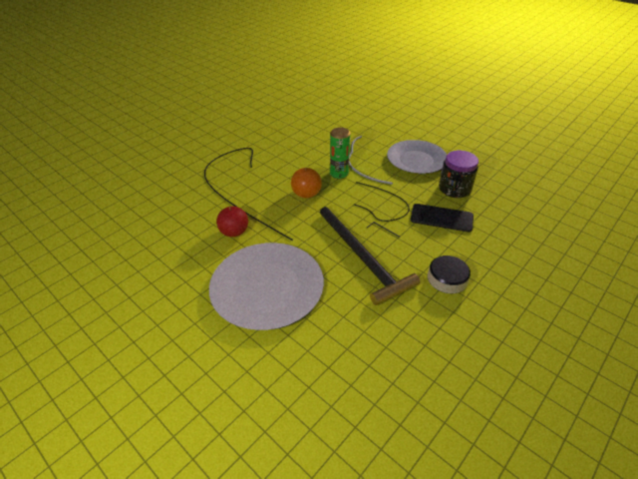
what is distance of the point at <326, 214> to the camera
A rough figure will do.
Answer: Around 43 inches
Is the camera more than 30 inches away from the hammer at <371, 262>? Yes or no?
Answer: Yes
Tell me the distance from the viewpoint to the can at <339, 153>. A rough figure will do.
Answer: Around 46 inches
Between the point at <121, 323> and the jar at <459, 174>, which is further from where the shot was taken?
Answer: The jar at <459, 174>
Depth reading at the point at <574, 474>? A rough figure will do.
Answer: Around 27 inches
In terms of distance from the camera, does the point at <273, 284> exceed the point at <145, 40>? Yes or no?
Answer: No
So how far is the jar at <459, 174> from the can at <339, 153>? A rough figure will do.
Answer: Around 12 inches
